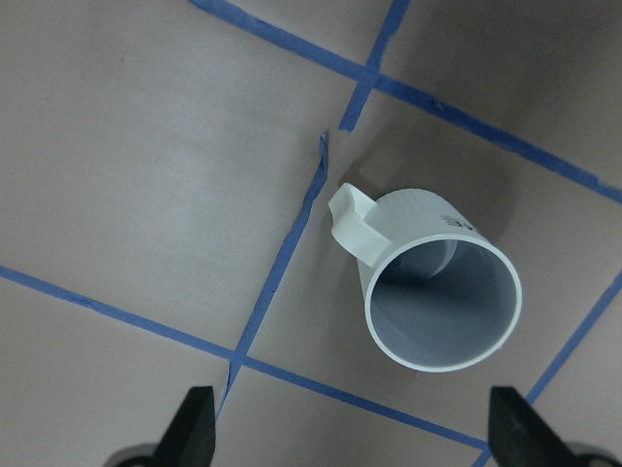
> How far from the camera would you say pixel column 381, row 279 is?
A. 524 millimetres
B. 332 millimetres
B. 332 millimetres
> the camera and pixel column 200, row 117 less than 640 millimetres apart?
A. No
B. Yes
B. Yes
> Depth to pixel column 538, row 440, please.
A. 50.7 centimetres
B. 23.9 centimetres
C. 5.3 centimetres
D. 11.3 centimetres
D. 11.3 centimetres
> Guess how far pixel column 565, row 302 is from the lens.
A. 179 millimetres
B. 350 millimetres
B. 350 millimetres
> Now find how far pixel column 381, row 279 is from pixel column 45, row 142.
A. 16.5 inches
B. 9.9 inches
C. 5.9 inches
B. 9.9 inches
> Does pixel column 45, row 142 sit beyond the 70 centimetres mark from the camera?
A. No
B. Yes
A. No
